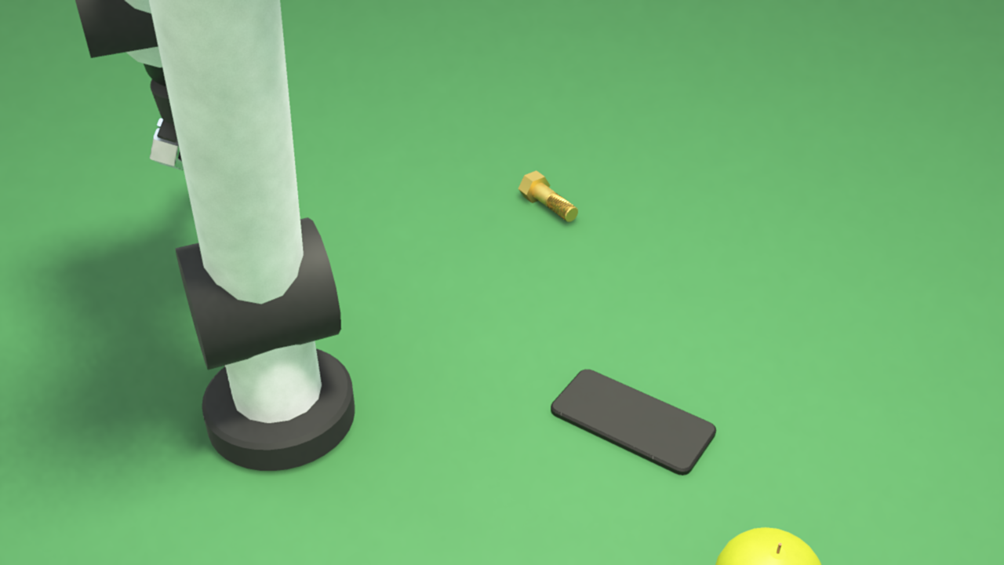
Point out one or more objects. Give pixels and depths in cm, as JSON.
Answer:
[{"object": "phone", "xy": [634, 421], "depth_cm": 93.1}]

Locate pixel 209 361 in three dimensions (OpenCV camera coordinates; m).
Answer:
(-0.234, 0.063, 0.812)

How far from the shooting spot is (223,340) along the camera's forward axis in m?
0.801

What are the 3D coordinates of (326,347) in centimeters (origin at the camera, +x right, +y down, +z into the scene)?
(-17.6, 6.5, 102.2)

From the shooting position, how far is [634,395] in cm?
95.7

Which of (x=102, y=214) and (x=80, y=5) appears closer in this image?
(x=80, y=5)

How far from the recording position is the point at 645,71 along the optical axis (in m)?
1.495

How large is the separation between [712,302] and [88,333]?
2.124 feet

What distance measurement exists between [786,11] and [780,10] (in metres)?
0.010

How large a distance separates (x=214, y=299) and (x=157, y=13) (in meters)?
0.251

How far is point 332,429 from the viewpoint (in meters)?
0.897

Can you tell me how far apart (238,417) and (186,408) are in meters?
0.086

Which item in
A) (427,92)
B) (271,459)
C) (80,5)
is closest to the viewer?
(80,5)

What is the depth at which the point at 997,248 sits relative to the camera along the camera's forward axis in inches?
45.49

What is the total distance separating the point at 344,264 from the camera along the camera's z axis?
1.129m

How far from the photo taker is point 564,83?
1.466m

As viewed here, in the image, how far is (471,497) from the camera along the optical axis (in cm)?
87.2

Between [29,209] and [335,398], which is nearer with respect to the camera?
[335,398]
